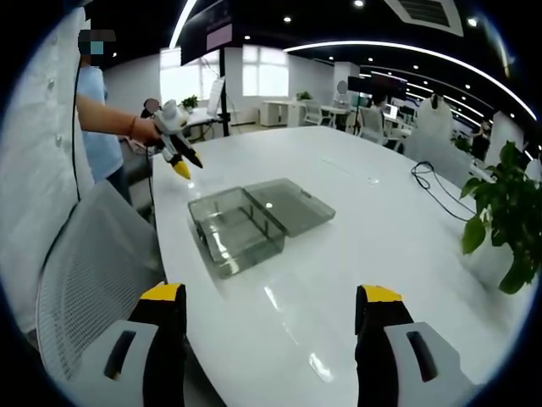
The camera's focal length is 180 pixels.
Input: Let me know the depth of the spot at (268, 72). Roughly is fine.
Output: 4.21 m
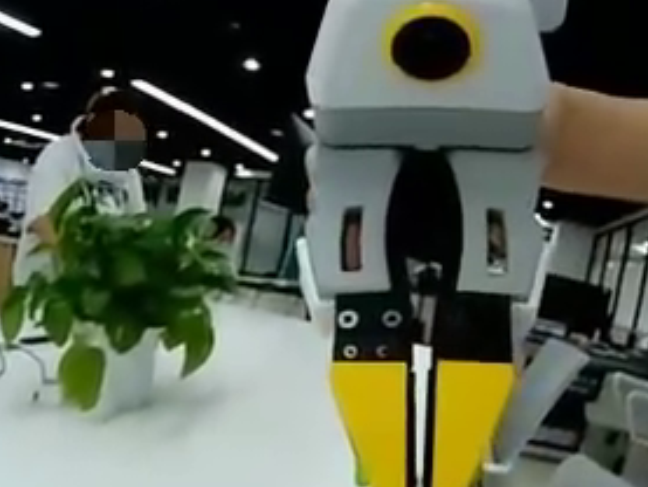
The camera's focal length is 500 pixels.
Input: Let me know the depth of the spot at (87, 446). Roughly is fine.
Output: 0.51 m
